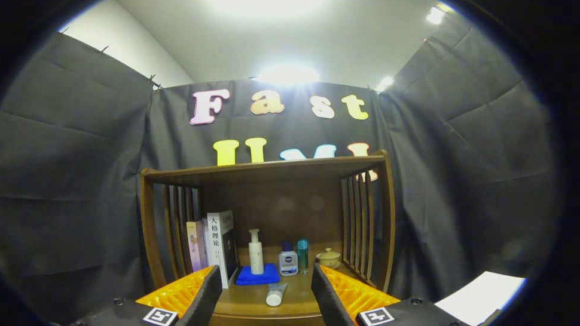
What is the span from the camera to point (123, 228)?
62.5cm

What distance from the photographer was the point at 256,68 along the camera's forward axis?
2.509 meters

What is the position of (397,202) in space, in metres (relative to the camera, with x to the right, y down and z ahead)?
(0.710, 0.261, 1.116)

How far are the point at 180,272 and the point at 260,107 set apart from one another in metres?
1.182

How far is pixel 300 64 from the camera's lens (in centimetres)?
243.6

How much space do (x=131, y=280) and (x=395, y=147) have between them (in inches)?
72.78

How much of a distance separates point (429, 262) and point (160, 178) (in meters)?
1.279

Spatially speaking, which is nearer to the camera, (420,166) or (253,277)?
(253,277)

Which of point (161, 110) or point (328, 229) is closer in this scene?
point (328, 229)

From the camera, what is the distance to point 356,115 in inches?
56.27

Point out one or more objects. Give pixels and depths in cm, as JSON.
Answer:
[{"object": "table", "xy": [296, 302], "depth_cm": 35.8}]

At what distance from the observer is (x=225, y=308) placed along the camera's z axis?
0.315 m

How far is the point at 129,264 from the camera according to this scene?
56.2cm

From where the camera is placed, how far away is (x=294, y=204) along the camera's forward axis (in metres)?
0.694

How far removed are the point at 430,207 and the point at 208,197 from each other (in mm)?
1165

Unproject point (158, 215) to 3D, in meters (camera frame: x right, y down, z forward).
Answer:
(-0.685, 0.296, 0.821)

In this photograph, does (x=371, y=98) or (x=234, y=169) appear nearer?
(x=234, y=169)

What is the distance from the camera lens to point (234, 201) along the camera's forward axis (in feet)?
2.244
